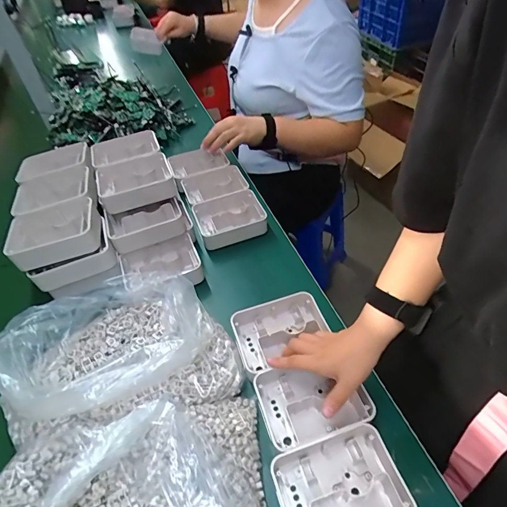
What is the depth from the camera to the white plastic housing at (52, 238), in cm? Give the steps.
Edge pixels: (3, 249), (100, 220)
Real size across the line of sight ≈ 15.8 cm
Size in the image = √((100 - 3)² + (249 - 220)²) = 101 px
Focal length ≈ 370 px
Depth = focal length × real size / size in the image = 370 × 15.8 / 101 = 57.9 cm
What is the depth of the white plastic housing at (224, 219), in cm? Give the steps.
Edge pixels: (198, 230), (264, 210)
Real size across the line of sight ≈ 13.4 cm
Size in the image = √((264 - 198)² + (230 - 210)²) = 69 px
Depth = focal length × real size / size in the image = 370 × 13.4 / 69 = 71.9 cm
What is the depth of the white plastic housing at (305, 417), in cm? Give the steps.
Edge pixels: (264, 422), (364, 387)
Real size across the line of sight ≈ 13.3 cm
Size in the image = √((364 - 264)² + (422 - 387)²) = 106 px
Depth = focal length × real size / size in the image = 370 × 13.3 / 106 = 46.4 cm
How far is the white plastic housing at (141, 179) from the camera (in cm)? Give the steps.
Edge pixels: (97, 194), (172, 174)
Real size across the line of sight ≈ 13.9 cm
Size in the image = √((172 - 97)² + (194 - 174)²) = 78 px
Depth = focal length × real size / size in the image = 370 × 13.9 / 78 = 65.9 cm
